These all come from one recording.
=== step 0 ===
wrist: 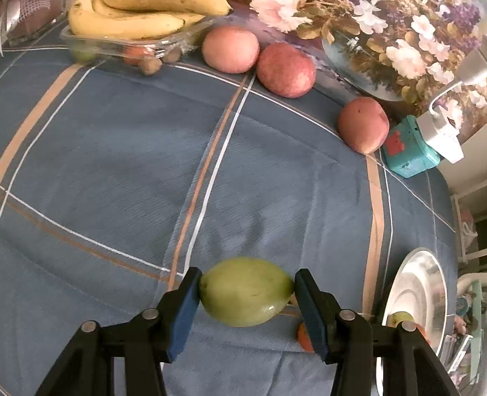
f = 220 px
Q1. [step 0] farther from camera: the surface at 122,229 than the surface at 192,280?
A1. yep

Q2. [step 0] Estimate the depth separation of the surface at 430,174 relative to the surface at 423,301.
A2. around 14.5 cm

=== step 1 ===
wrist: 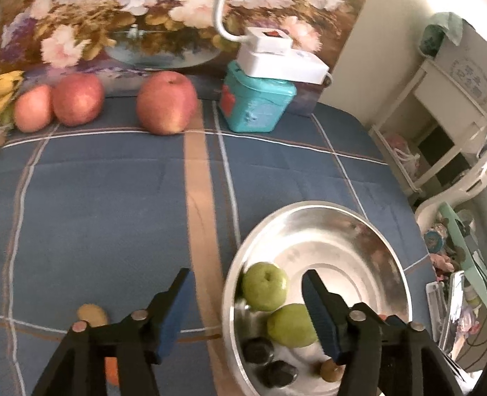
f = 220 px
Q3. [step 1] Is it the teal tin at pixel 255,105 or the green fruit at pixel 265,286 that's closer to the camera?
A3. the green fruit

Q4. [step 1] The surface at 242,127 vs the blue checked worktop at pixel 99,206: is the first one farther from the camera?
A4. yep

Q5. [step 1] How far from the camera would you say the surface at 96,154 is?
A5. around 20.3 cm

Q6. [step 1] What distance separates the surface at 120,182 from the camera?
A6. around 19.5 cm

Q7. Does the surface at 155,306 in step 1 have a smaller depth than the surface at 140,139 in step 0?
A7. yep

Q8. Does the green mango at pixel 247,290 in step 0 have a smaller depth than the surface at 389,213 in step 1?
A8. yep

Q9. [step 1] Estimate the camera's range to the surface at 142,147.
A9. around 22.7 cm

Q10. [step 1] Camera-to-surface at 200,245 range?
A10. around 18.8 cm

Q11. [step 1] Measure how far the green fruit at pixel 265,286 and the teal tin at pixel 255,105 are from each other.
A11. around 21.2 cm

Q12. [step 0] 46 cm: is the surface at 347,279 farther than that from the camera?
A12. nope

